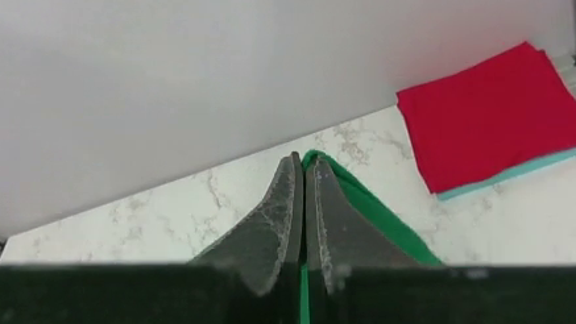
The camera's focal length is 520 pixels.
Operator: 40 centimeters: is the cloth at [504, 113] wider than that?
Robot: No.
